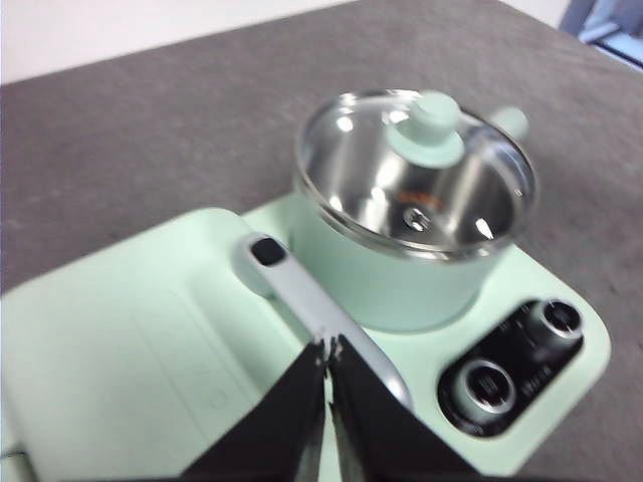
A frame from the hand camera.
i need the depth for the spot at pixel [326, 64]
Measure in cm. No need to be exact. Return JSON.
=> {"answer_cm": 65}
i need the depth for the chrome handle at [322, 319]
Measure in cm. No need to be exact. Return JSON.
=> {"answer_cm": 24}
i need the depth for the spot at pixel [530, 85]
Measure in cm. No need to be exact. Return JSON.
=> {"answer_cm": 68}
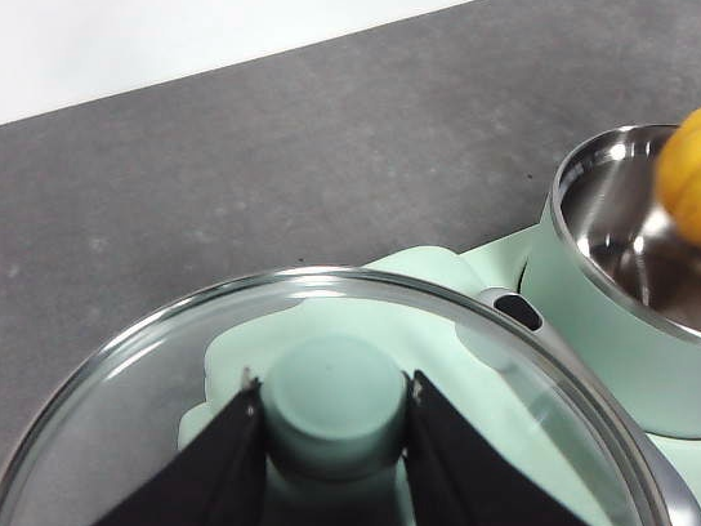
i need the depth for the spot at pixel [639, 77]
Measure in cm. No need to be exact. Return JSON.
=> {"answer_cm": 63}
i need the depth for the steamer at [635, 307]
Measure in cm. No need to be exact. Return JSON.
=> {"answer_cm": 27}
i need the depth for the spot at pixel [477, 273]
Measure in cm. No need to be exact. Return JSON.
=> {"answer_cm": 38}
